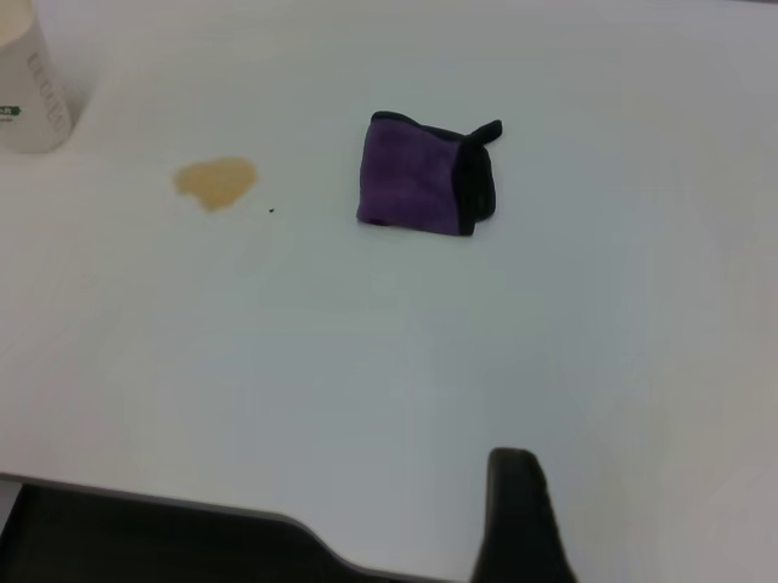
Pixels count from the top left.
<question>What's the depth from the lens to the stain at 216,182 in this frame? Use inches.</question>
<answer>roughly 24.5 inches</answer>
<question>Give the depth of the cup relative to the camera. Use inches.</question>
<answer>roughly 24.2 inches</answer>
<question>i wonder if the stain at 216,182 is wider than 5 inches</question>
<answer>no</answer>
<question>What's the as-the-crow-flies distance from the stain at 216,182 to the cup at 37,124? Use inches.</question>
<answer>roughly 6.0 inches</answer>
